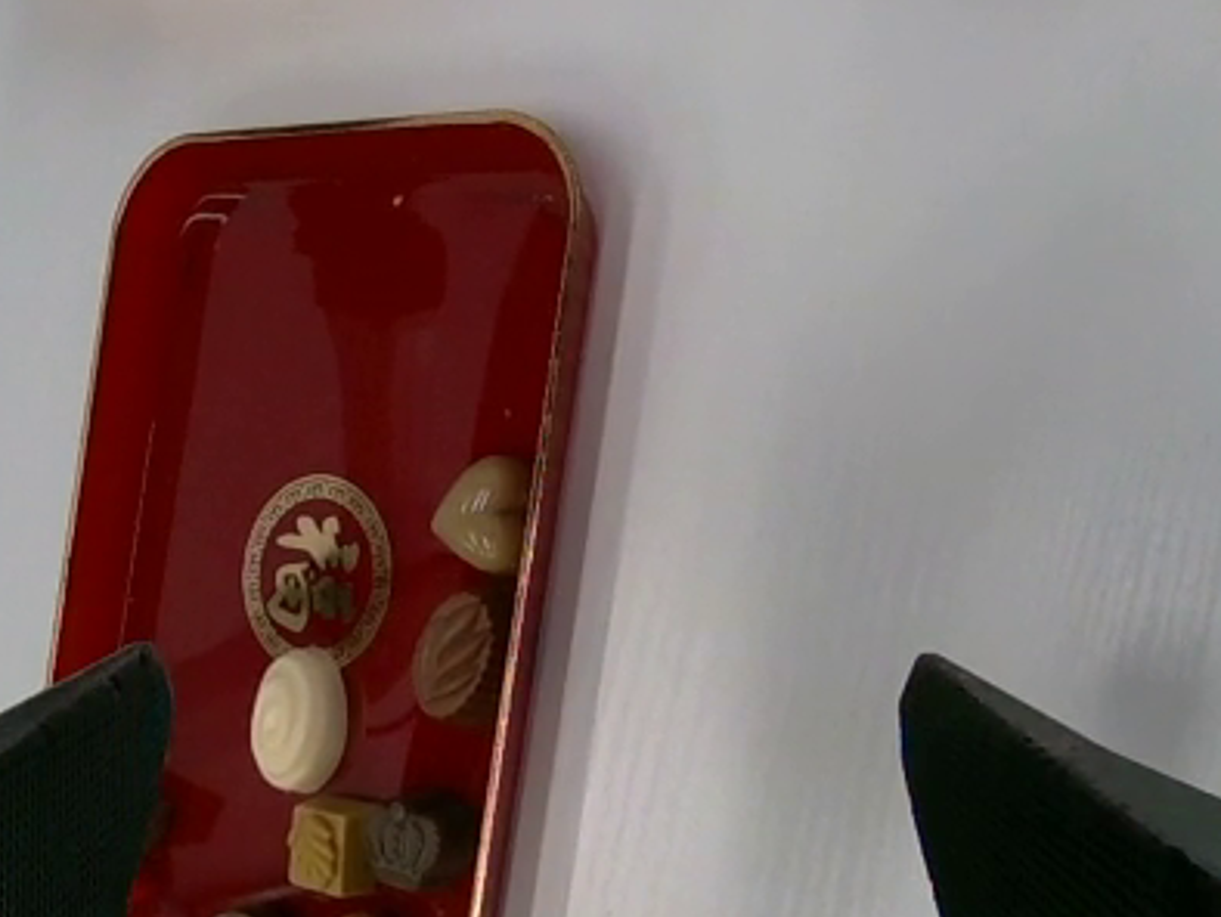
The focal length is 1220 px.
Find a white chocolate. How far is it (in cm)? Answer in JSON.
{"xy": [305, 701], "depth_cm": 31.9}
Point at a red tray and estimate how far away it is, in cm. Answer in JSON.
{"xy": [345, 302], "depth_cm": 33.6}
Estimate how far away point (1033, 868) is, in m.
0.109
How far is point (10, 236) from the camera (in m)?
0.426
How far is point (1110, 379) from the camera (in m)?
0.234
